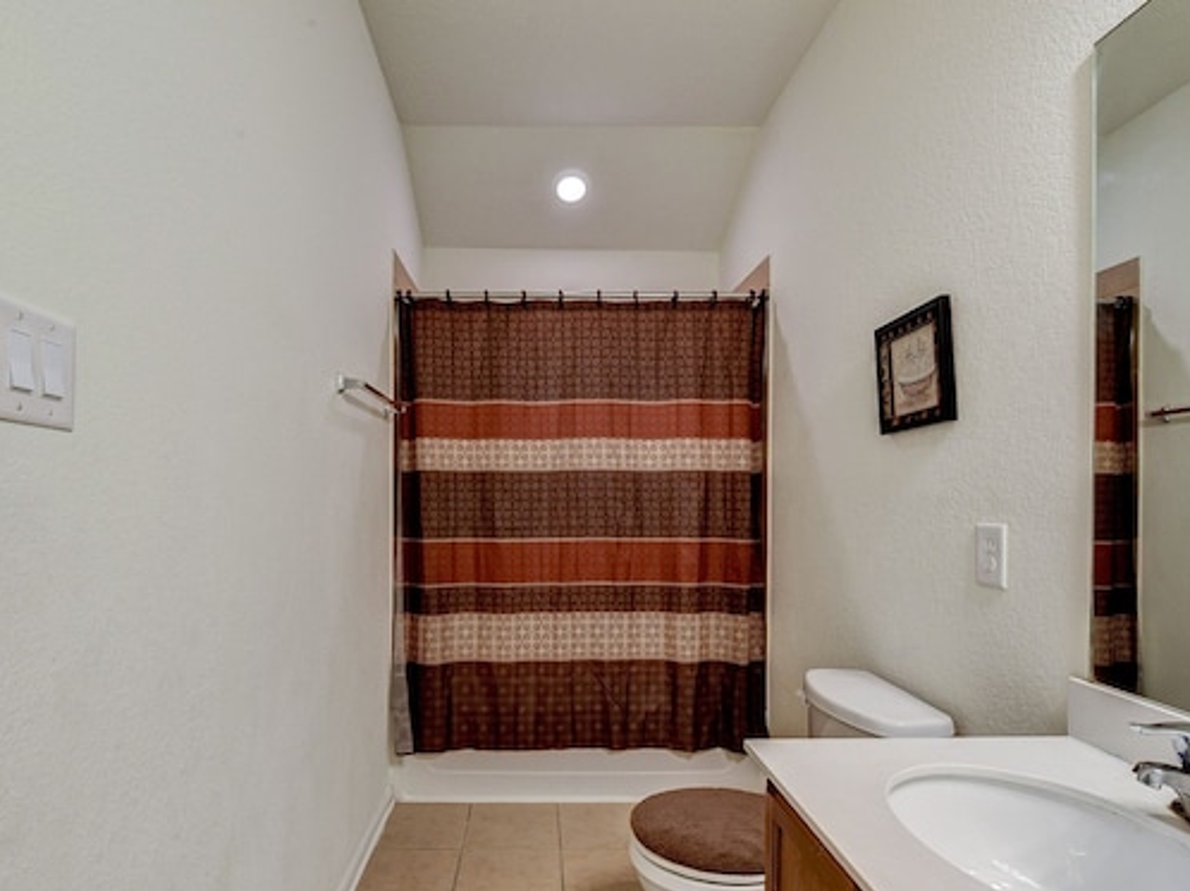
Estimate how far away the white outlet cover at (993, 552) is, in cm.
117.4
